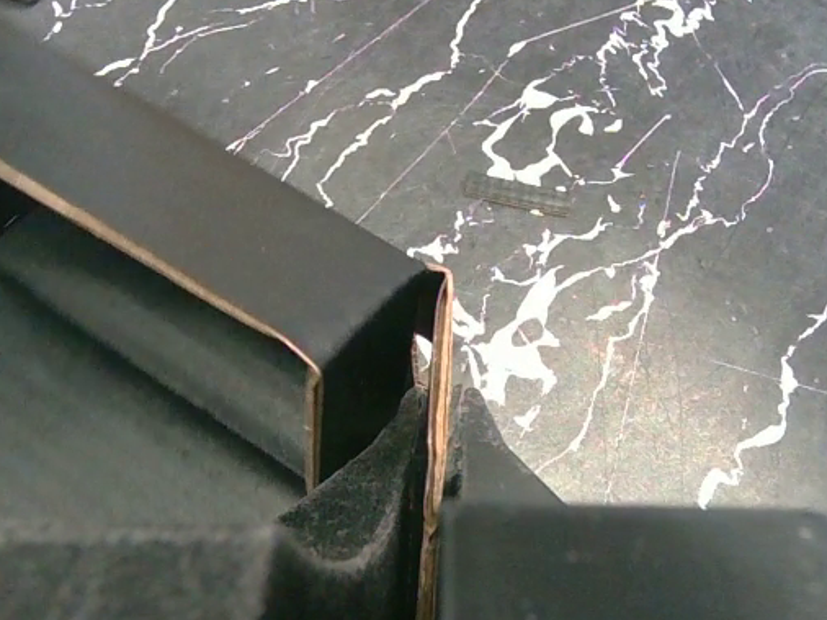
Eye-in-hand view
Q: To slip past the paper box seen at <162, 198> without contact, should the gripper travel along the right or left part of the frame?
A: right
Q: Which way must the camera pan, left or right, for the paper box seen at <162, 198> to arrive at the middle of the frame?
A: left
